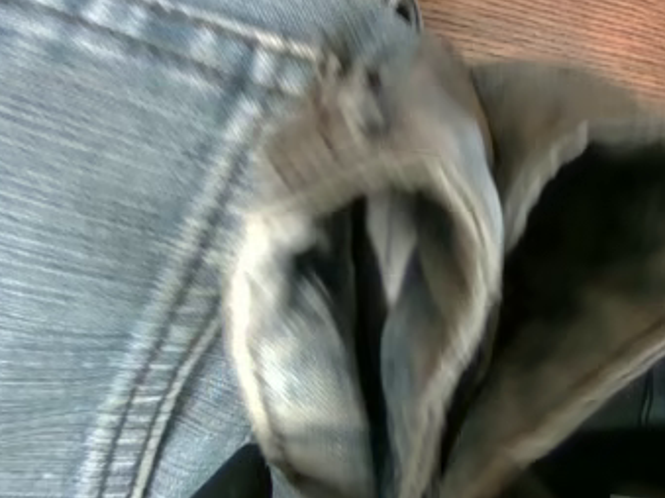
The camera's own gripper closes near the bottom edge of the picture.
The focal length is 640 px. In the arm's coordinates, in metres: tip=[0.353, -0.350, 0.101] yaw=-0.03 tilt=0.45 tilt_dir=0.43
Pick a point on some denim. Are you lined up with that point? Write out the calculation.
Denim: at (36, 55)
Where the gripper would land: (374, 477)
Gap right in the picture ≈ -0.046 m
Gap up in the picture ≈ 0.063 m
Picture right, in the arm's axes = (cos(yaw), sin(yaw)) = (cos(-0.03), sin(-0.03)) = (1.000, -0.030)
Picture up, in the arm's axes = (-sin(yaw), cos(yaw)) = (0.030, 1.000)
Move = gap right * picture right + gap up * picture up = -0.046 * (1.000, -0.030) + 0.063 * (0.030, 1.000) = (-0.044, 0.064) m
Target = tip + move = (0.353, -0.350) + (-0.044, 0.064) = (0.309, -0.286) m
Distance to move = sqrt((-0.044)^2 + 0.064^2) = 0.078 m
Lined up (within 0.02 m)? 0.078 >= 0.02, so no
